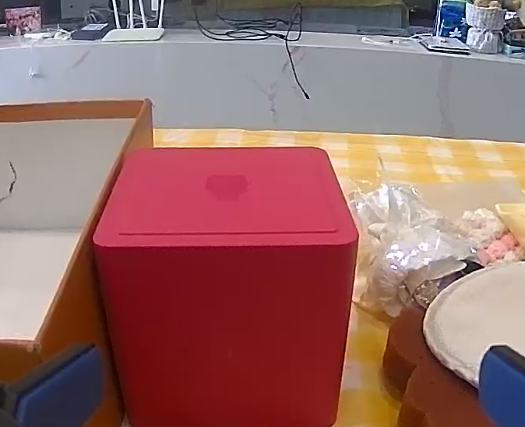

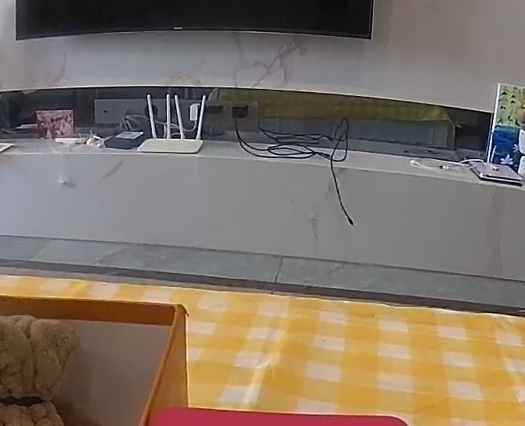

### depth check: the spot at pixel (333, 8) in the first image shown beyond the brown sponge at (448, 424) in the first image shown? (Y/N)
Y

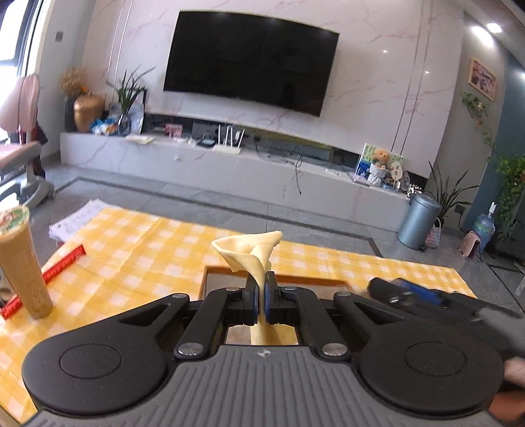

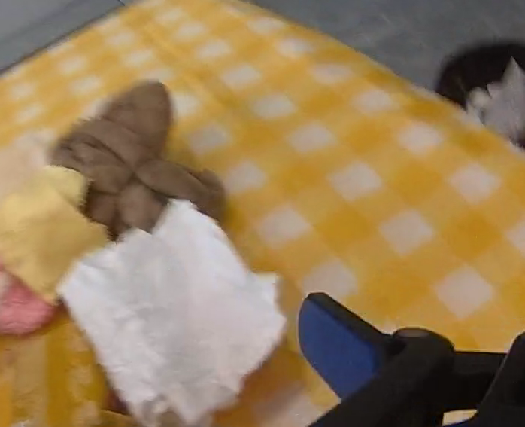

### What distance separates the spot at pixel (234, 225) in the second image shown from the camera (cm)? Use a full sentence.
The picture puts the spot at pixel (234, 225) in the second image shown at a depth of 178.6 cm.

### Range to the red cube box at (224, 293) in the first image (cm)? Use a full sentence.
The camera is separated from the red cube box at (224, 293) in the first image by 25.1 cm.

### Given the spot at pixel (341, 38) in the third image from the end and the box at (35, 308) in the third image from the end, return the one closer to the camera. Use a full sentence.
For the spot at pixel (341, 38) in the third image from the end versus the box at (35, 308) in the third image from the end, closer to the camera is the box at (35, 308) in the third image from the end.

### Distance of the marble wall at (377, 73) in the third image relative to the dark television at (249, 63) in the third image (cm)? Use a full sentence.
The straight-line distance between the dark television at (249, 63) in the third image and the marble wall at (377, 73) in the third image is 97.2 cm.

